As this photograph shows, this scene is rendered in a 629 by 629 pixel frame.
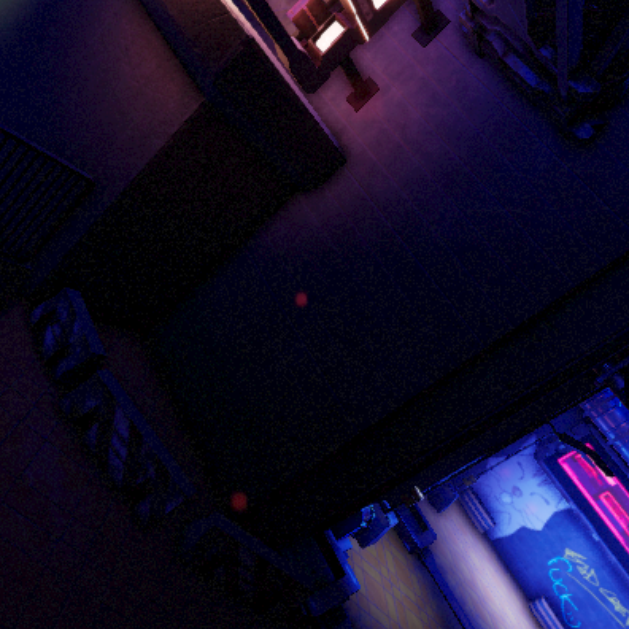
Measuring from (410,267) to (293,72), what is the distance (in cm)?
371

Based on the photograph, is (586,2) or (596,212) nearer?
(586,2)

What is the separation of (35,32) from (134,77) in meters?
3.42

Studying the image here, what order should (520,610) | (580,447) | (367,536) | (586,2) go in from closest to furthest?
(586,2), (580,447), (367,536), (520,610)

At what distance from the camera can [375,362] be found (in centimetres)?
898

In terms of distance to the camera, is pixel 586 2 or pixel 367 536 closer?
pixel 586 2

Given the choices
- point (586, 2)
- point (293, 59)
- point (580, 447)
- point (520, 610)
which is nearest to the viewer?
point (586, 2)

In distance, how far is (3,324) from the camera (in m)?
8.04

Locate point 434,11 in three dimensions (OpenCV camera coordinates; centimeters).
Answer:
(198, -506, 977)

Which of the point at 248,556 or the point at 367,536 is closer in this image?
the point at 248,556

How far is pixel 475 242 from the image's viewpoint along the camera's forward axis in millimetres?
8790

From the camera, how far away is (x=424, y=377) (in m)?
8.57

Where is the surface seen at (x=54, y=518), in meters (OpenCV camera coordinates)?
(-3.52, 2.77, 6.29)

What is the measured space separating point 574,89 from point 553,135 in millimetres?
1362

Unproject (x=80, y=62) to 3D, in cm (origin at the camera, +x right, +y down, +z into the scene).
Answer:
(-427, -444, 960)

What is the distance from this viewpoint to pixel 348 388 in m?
9.08

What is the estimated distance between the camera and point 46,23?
34.0ft

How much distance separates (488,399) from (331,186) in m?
4.92

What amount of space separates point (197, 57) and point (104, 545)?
7.05 metres

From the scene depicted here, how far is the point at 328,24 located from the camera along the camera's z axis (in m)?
9.12

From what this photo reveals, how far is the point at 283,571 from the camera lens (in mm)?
8149

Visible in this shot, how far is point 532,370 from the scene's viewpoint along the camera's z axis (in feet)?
27.3

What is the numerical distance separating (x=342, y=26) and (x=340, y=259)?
3.68 m
